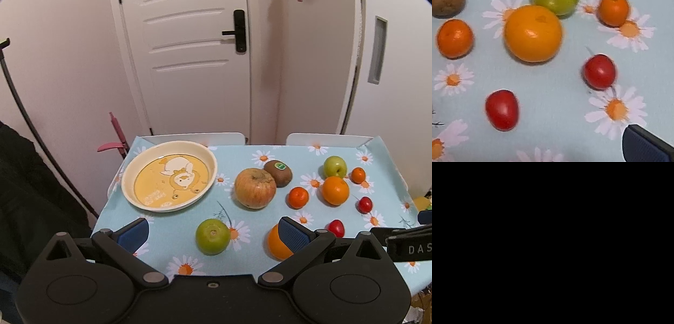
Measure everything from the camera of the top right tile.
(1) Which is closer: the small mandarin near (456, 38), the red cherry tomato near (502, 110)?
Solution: The red cherry tomato
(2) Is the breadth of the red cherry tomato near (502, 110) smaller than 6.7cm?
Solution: Yes
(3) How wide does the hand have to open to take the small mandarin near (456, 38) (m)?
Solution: About 0.040m
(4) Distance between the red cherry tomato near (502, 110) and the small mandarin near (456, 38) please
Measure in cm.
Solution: About 9.0cm
